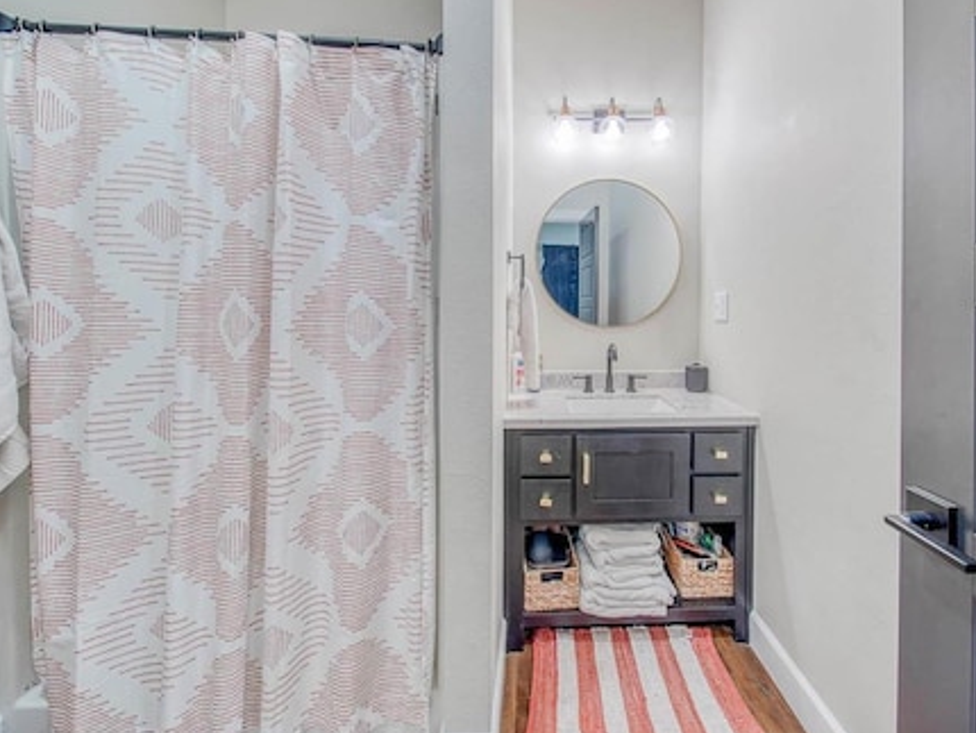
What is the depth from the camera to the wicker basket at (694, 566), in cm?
203.1
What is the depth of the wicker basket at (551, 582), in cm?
202.0
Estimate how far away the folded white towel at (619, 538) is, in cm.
204.7
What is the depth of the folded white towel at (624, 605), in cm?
199.9
